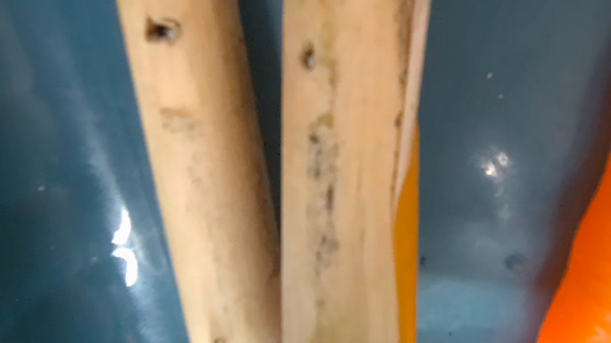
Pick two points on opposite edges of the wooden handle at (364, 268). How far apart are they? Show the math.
Actual size: about 2.1 cm
Opposite edges: (282, 265), (415, 270)
Size in pixels = sqrt((415 - 282)^2 + (270 - 265)^2) = 133 px
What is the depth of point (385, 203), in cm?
7.0
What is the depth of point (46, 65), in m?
0.10
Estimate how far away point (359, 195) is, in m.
0.07
